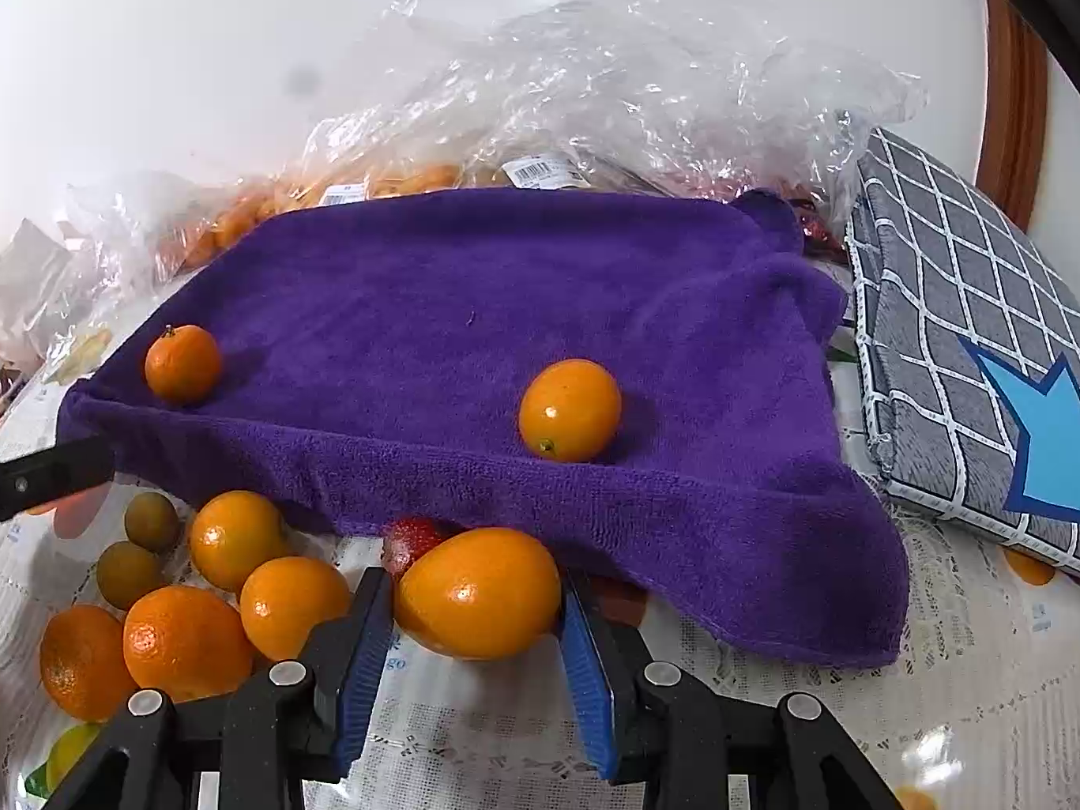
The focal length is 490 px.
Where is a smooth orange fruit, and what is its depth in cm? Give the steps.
Pixel: (573, 406)
Endpoints: (522, 398), (618, 421)
Size in pixels = √((618 - 522)² + (421 - 398)²) = 99 px
True size ≈ 3.2 cm
Distance = focal length × true size / size in pixels = 490 × 3.2 / 99 = 15.8 cm
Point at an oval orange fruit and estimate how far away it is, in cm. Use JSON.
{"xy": [186, 645], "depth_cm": 10.7}
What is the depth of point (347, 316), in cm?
25.1
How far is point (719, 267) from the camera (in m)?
0.201
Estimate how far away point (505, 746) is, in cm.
10.9
